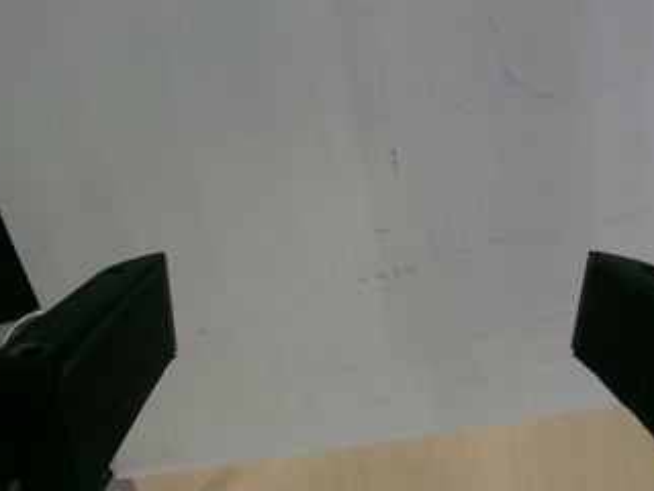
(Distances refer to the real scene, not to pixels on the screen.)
The estimated distance from the spot at [434, 389] to the spot at [591, 402] is 0.10 meters.
From the lens, the spot at [434, 389] is about 0.28 meters away.
The spot at [236, 74] is at a depth of 0.24 meters.
Depth comparison of the spot at [587, 78] and the spot at [591, 402]: the farther is the spot at [591, 402].
The distance separating the spot at [274, 224] and the spot at [587, 78] is roughly 0.19 meters.
The estimated distance from the spot at [236, 74] to the spot at [332, 399] is 0.21 meters.
The spot at [332, 399] sits 0.29 meters from the camera.
